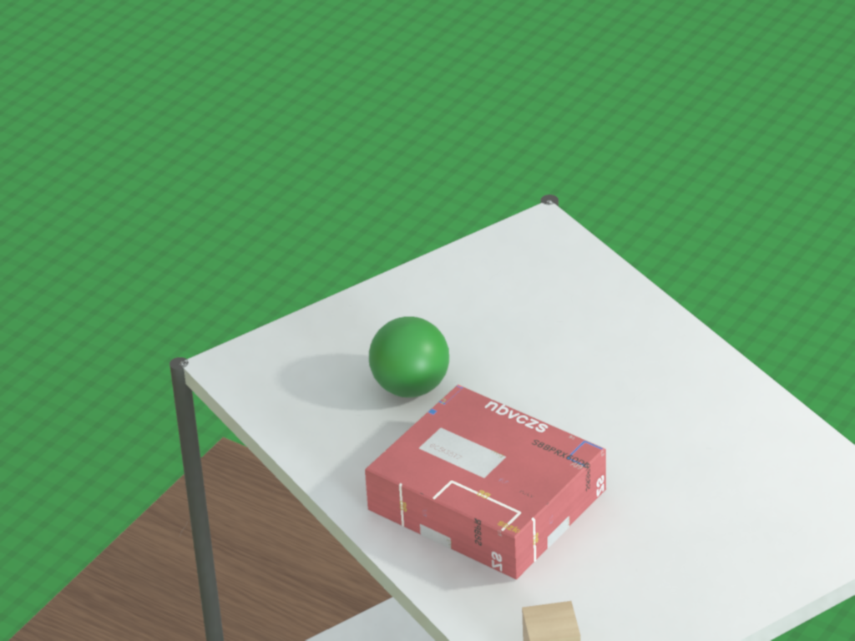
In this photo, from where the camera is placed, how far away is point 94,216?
11.790 ft

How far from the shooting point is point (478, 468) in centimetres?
130.2

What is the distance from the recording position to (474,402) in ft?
4.394

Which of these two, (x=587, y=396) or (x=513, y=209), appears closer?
(x=587, y=396)

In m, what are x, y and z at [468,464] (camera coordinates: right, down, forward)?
(0.019, 0.067, 1.305)

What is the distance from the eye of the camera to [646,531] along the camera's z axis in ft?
4.277

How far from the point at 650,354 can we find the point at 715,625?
0.192 meters

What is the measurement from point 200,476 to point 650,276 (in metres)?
2.027

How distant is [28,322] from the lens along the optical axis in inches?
135.00

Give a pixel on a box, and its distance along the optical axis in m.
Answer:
[486, 481], 1.295 m

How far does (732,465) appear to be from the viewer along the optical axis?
52.62 inches

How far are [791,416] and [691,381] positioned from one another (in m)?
0.054

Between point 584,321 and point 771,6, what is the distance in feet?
8.367

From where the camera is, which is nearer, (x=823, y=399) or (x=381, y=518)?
(x=381, y=518)

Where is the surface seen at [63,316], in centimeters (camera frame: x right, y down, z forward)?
(-44.4, -0.5, 343.5)

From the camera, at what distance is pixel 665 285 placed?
11.253 feet

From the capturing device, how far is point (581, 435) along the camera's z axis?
1.358 metres

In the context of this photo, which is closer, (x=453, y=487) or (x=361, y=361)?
(x=453, y=487)
